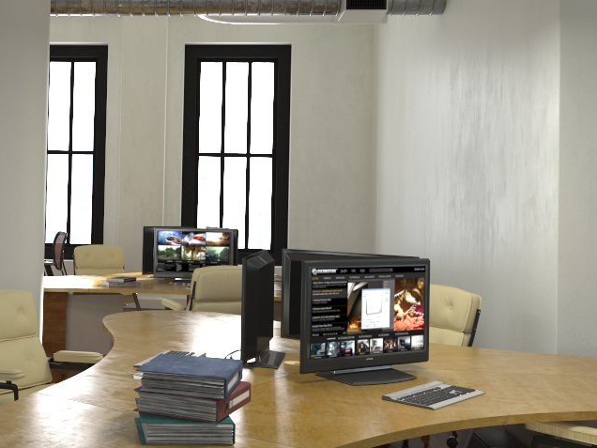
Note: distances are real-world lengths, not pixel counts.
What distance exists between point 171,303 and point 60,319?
118 centimetres

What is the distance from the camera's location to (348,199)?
41.1 feet

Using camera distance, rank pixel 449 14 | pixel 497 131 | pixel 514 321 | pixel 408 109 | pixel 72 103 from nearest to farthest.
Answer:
pixel 514 321 < pixel 497 131 < pixel 449 14 < pixel 408 109 < pixel 72 103

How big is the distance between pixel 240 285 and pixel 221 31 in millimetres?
6232

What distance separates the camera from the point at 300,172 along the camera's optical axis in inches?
490

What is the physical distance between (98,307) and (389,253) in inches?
176

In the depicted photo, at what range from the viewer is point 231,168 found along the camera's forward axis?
2005 centimetres

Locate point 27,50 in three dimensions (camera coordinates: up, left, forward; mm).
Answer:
(1240, 1912, 5668)

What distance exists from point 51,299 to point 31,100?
244 cm

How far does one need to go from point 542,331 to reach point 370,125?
6.97 meters

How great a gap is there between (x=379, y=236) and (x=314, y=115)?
81.3 inches

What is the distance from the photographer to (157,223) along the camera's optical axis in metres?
12.1

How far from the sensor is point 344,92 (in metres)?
12.5

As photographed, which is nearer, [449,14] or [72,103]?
[449,14]

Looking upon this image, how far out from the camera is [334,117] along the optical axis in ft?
40.9

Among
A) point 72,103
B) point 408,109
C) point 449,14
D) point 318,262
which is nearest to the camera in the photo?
point 318,262

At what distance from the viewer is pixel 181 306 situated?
712cm

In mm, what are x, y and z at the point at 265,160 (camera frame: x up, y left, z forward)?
(1545, 815, 20347)

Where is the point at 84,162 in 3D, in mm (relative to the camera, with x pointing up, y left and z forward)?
(1424, 4898, 18740)

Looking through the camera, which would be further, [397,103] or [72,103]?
[72,103]

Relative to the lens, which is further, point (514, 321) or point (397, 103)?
point (397, 103)

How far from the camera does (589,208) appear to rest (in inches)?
223

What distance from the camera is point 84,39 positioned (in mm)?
12137
